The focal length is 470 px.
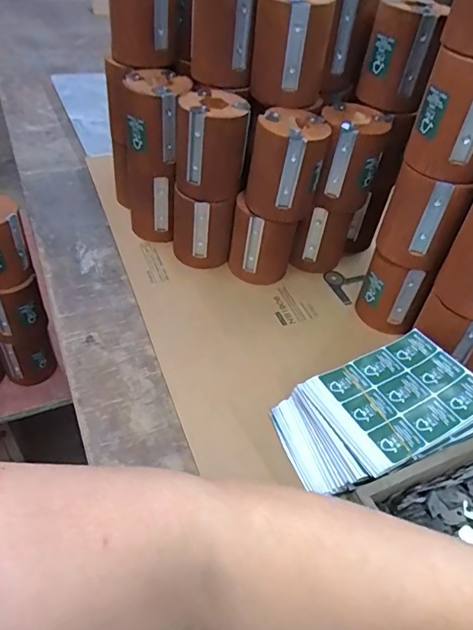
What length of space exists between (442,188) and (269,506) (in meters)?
0.358

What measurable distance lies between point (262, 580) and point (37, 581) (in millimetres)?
96

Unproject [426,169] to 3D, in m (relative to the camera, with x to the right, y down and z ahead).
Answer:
(0.180, -0.137, 0.444)

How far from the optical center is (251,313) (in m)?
0.576

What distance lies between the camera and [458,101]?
401 mm

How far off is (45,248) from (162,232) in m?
0.161

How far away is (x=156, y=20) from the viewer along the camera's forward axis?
21.98 inches

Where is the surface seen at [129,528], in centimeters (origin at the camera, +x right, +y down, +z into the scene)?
(-4.2, 8.4, 18.6)

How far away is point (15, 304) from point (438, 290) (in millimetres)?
543

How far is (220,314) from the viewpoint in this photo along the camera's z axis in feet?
1.891

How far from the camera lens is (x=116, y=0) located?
0.550 m

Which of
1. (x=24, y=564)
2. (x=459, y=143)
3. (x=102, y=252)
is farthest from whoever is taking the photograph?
(x=102, y=252)

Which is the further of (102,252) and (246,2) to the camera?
(102,252)

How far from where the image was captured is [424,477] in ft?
1.260

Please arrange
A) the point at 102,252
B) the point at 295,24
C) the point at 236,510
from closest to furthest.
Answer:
the point at 236,510 → the point at 295,24 → the point at 102,252

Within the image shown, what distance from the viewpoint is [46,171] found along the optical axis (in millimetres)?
796

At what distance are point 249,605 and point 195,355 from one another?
34.1 centimetres

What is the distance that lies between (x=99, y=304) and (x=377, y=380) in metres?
0.338

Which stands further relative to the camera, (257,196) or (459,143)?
(257,196)

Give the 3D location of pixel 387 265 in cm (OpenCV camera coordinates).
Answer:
(16.8, -5.5, 52.4)

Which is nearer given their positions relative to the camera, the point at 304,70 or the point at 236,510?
the point at 236,510

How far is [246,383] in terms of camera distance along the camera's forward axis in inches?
20.23

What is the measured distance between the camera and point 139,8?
588 mm
